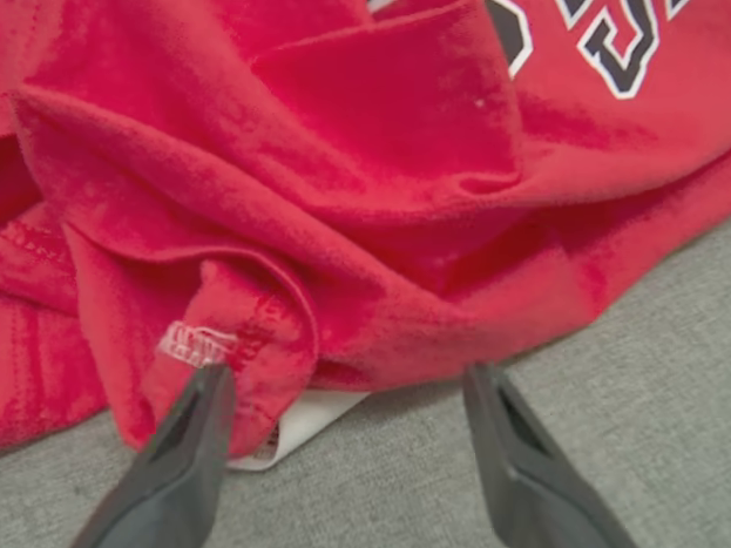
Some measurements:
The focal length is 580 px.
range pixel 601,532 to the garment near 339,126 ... 96 mm
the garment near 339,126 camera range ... 130 mm
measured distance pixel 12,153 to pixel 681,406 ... 180 mm
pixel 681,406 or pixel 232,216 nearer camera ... Pixel 232,216
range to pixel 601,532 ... 67 mm
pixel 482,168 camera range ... 128 mm
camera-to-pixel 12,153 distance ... 141 mm
